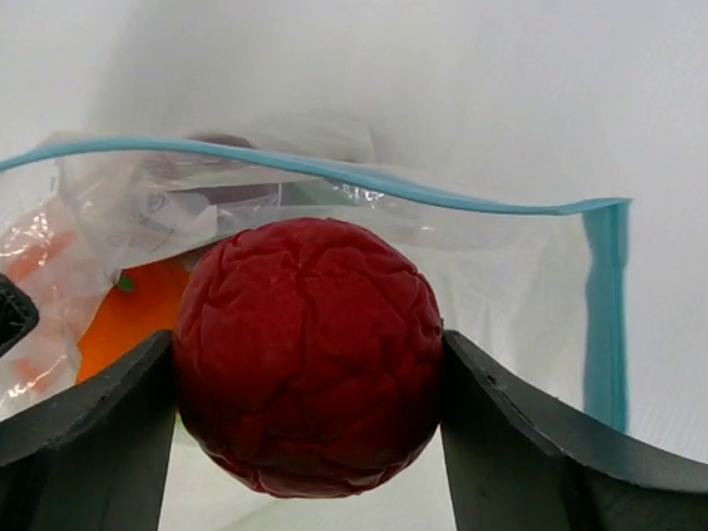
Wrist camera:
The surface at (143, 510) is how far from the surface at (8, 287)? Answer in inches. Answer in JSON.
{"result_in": 2.2}
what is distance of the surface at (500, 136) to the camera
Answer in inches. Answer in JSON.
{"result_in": 12.6}
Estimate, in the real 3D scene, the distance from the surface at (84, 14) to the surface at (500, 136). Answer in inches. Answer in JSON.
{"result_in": 9.7}
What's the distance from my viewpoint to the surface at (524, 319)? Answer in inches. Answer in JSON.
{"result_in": 12.7}
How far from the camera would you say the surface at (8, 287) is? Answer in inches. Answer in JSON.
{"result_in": 4.7}
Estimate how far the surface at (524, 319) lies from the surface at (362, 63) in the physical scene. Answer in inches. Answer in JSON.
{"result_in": 6.5}
